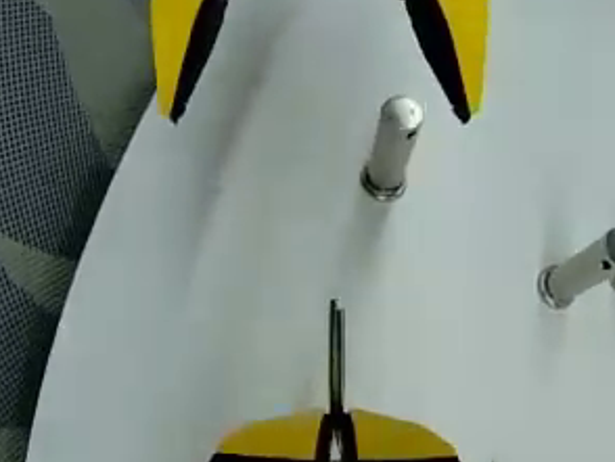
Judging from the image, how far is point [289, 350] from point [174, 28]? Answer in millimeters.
154
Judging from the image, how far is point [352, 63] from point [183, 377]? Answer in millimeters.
222
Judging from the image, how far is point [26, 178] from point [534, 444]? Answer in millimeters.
325
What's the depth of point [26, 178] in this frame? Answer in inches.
9.0
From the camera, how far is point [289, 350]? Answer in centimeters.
21.2
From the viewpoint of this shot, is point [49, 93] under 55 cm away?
Yep
